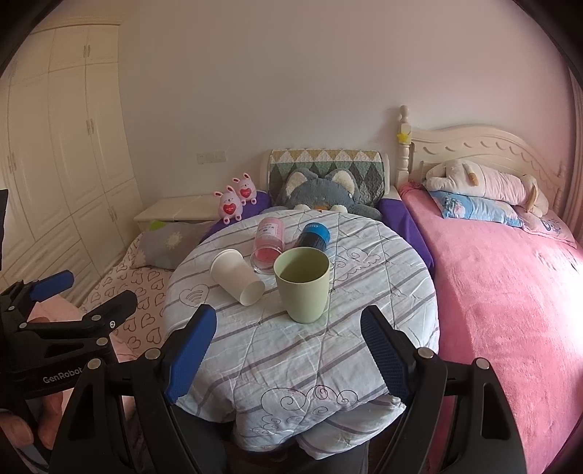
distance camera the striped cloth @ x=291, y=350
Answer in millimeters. 297 millimeters
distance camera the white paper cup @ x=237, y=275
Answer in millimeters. 368 millimeters
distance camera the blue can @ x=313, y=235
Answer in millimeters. 448 millimeters
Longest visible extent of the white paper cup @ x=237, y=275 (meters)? 0.108 meters
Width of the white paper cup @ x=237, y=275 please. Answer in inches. 2.4 inches
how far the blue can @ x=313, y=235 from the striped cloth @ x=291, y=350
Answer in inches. 9.2 inches
